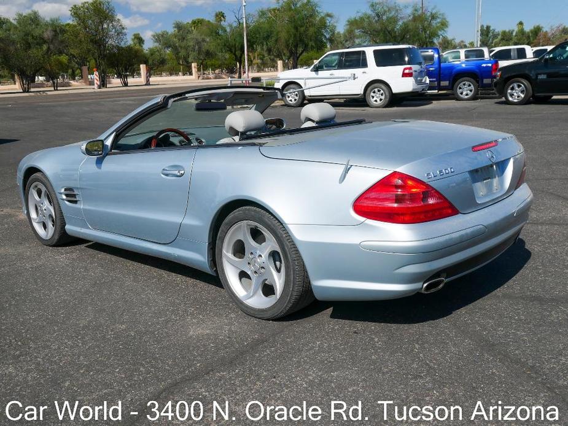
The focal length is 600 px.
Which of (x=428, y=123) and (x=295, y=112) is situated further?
(x=295, y=112)

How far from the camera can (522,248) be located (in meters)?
4.99

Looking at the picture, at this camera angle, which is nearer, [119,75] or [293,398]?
[293,398]

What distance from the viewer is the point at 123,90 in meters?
44.3

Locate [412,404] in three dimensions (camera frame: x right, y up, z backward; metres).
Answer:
(0.60, -0.89, -2.79)

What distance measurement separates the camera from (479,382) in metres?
2.95

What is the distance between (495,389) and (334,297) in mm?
980

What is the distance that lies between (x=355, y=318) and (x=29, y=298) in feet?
7.74

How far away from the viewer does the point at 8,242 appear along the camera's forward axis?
590 centimetres

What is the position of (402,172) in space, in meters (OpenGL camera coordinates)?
(0.63, 0.22, -3.22)

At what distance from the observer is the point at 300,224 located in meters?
3.40

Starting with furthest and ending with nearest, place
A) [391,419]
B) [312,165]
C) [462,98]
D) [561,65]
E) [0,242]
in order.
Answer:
[462,98]
[561,65]
[0,242]
[312,165]
[391,419]

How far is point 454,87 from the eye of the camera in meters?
21.6

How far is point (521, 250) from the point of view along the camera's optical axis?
16.2ft

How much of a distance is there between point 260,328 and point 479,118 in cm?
1360

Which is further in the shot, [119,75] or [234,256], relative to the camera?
[119,75]

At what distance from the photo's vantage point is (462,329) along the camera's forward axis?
352 cm

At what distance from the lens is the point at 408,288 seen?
10.7 ft

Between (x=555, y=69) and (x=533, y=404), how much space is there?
55.0ft

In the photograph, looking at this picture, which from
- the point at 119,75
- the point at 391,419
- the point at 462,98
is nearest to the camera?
the point at 391,419

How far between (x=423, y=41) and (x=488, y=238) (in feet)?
182

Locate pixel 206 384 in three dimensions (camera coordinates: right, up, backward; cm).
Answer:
(-39, -87, -307)

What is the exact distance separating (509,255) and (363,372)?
7.49 ft
